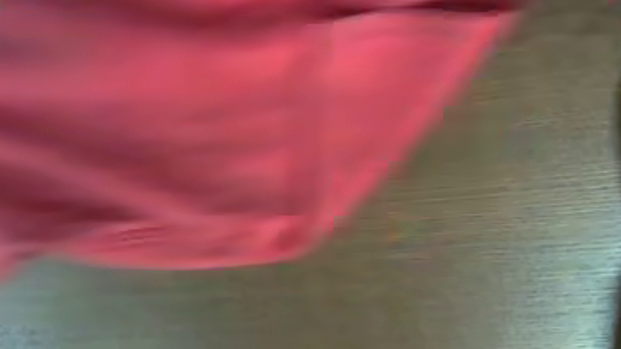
Input: From where this photo was taken, how far away is the spot at pixel (60,88) (inches)?
Output: 12.4 inches
Input: Guess how far the spot at pixel (324,112) is from the lens. (in inches)
Output: 11.4 inches
Input: Camera-to-spot at pixel (568,319) range (inches)?
Output: 11.3 inches
Input: Verify: the spot at pixel (76,307) has smaller depth from the camera than the spot at pixel (262,4). Reply YES or NO.
Output: NO
